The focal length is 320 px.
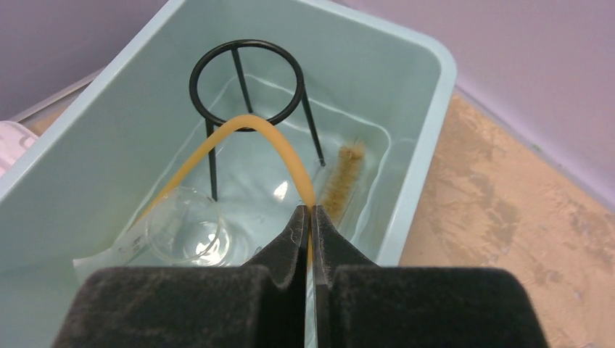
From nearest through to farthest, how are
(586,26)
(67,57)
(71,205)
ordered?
(71,205)
(586,26)
(67,57)

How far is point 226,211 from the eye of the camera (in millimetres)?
313

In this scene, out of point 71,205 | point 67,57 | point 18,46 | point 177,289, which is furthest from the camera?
point 67,57

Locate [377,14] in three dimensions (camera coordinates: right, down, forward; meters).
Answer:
(0.090, -0.230, 0.438)

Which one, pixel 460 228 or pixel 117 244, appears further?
pixel 460 228

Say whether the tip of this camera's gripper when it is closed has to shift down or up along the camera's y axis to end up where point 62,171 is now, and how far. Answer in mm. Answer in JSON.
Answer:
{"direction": "up", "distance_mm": 20}

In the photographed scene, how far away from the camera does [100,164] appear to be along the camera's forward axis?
0.214 metres

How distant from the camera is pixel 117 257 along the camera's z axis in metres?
0.256

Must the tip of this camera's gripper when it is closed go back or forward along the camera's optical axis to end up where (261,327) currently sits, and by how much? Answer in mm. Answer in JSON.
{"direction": "back", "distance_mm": 114}

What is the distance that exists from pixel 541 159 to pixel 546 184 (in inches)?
1.23

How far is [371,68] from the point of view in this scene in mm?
259

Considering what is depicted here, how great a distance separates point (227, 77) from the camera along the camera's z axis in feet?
1.029

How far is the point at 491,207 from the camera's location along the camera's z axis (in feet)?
1.097

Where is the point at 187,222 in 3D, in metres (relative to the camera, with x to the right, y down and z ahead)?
(-0.121, 0.042, 0.302)

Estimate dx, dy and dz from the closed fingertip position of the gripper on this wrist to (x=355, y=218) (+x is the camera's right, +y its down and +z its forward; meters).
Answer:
(0.041, 0.022, 0.149)

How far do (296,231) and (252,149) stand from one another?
9.81 inches

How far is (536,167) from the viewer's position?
14.06 inches

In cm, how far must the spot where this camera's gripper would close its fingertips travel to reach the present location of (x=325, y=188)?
17.1

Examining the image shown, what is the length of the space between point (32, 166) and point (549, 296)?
422 millimetres

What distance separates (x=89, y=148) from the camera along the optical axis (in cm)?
20.1

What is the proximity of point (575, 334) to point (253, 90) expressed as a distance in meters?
0.393

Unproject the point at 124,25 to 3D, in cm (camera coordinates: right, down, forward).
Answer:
(-24.3, -19.8, 40.0)

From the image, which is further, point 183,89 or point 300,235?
point 183,89

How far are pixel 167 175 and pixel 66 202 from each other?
3.64 inches

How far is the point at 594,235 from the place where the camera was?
0.328 meters

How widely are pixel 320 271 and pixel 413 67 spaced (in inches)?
8.22

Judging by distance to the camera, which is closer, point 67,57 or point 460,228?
point 460,228
